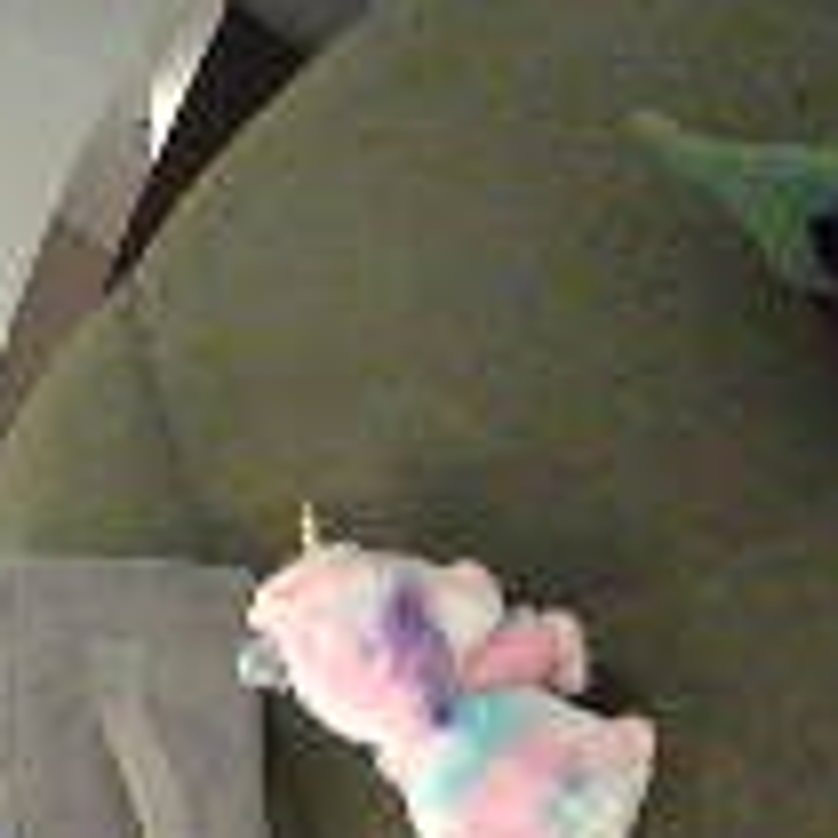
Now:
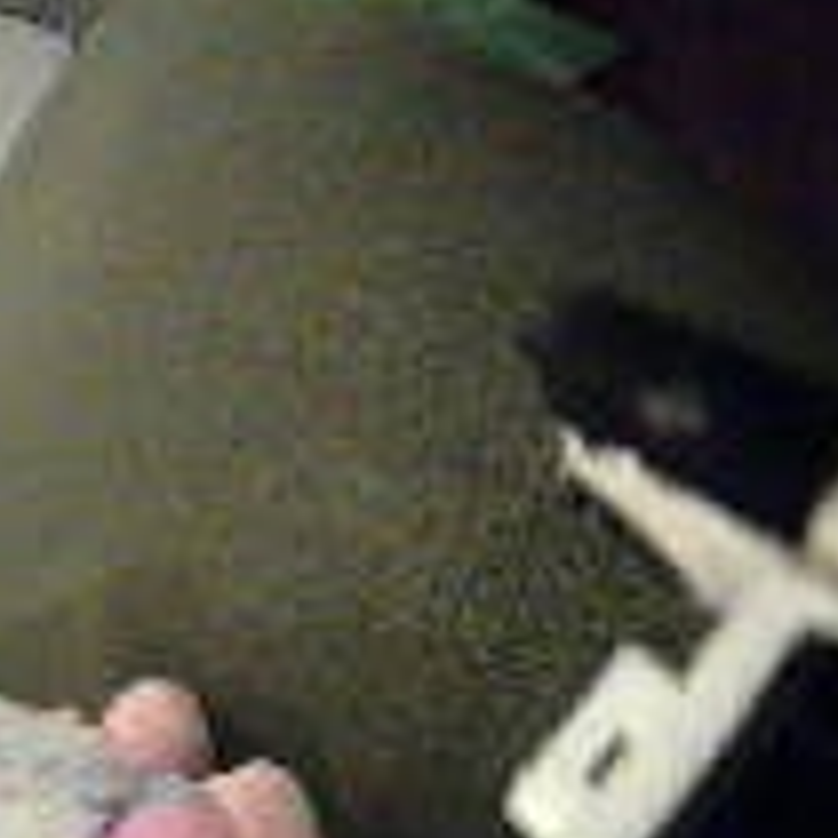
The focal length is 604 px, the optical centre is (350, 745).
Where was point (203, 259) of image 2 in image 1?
[513, 294]
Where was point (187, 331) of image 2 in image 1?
[496, 340]
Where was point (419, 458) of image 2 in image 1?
[658, 466]
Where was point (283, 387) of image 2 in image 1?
[573, 400]
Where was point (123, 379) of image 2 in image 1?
[429, 355]
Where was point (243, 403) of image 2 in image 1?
[541, 402]
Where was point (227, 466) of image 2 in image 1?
[522, 438]
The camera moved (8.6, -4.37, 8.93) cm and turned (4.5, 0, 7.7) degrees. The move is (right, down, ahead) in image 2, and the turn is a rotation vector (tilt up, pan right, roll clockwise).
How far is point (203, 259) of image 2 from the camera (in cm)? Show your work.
Same point in image 1: (513, 294)
Lens distortion: too large to triangulate
Depth ≈ 14.0 cm
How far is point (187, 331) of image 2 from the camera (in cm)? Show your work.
Same point in image 1: (496, 340)
Lens distortion: too large to triangulate
Depth ≈ 14.8 cm
